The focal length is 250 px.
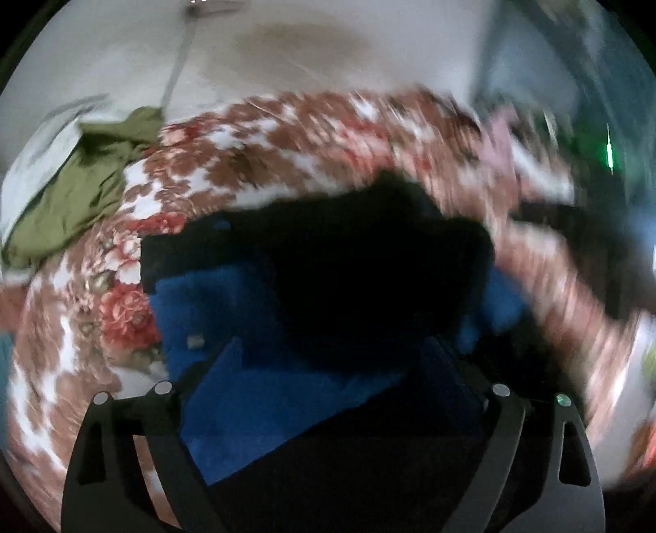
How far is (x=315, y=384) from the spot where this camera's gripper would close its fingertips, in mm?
123

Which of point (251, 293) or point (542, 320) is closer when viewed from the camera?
point (251, 293)

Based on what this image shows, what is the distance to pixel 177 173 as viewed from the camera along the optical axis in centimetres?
47.6

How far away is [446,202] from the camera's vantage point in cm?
53.0

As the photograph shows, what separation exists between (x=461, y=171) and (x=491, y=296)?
541 mm

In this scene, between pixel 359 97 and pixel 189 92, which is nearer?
pixel 189 92

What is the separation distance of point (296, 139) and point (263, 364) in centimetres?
58.5

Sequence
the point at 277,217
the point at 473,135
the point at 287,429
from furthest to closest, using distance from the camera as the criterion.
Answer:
the point at 473,135
the point at 277,217
the point at 287,429

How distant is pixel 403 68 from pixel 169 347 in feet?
3.658

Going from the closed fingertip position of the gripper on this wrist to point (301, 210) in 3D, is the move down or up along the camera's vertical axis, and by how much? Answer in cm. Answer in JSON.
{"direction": "up", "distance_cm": 11.4}

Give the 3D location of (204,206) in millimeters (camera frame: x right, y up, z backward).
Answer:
(-237, 119, -416)

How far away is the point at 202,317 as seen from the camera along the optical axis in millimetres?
240

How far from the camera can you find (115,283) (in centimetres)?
28.7

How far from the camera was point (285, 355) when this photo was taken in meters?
0.246

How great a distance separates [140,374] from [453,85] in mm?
1423

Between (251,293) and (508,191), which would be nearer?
(251,293)

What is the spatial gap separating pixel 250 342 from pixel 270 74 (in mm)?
797

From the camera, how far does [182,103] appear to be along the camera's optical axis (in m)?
0.551

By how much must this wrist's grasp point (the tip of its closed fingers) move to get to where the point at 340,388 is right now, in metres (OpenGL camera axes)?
(0.008, -0.078, -0.092)

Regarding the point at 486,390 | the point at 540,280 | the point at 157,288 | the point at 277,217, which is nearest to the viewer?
the point at 486,390

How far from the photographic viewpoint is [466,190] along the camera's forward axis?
58.8cm

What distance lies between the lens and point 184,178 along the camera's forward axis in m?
0.472

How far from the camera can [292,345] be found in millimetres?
253

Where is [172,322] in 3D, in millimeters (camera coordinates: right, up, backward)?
(-174, -57, -231)

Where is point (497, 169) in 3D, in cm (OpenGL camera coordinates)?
(61.2, 37.5, -73.4)

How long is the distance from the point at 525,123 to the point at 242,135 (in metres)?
1.170

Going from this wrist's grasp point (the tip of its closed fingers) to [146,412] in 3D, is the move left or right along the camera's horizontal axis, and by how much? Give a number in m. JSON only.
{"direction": "left", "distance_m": 0.060}
